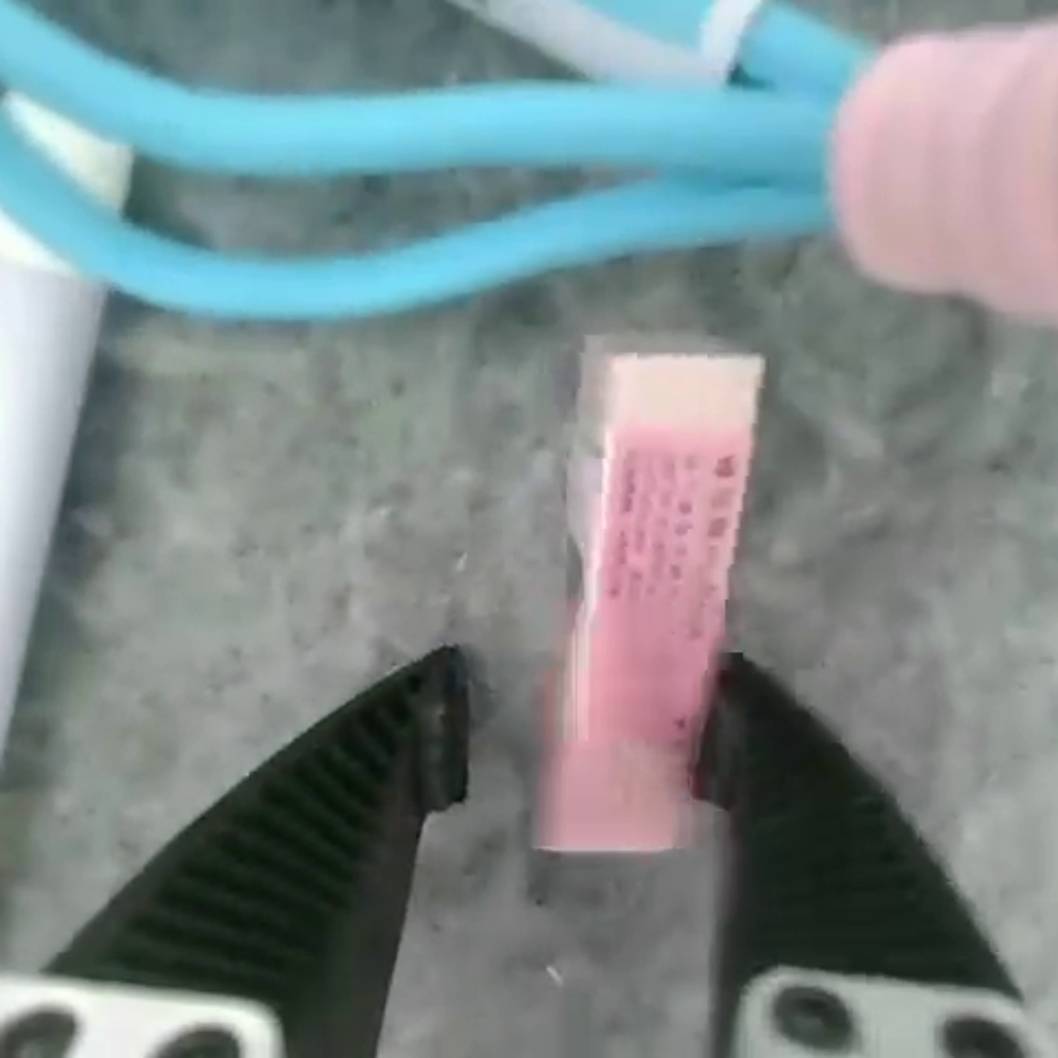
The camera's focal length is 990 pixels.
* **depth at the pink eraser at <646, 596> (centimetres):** 11.3
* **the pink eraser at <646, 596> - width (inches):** 0.7
